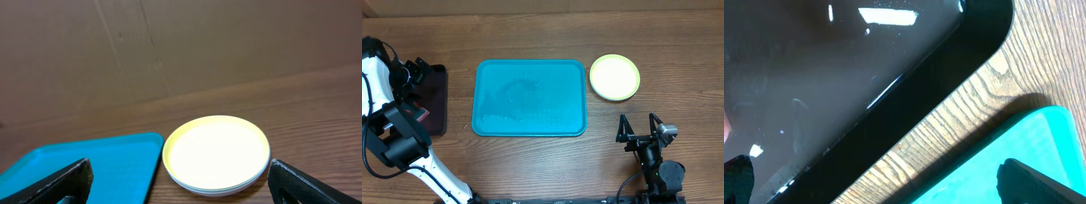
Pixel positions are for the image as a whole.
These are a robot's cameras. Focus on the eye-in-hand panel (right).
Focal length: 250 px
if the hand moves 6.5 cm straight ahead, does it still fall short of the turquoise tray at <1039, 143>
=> Yes.
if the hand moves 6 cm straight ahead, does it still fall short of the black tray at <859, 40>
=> Yes.
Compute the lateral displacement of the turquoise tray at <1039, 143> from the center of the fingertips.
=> Best guess: 18.2 cm right.
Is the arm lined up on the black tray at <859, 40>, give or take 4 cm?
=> Yes.
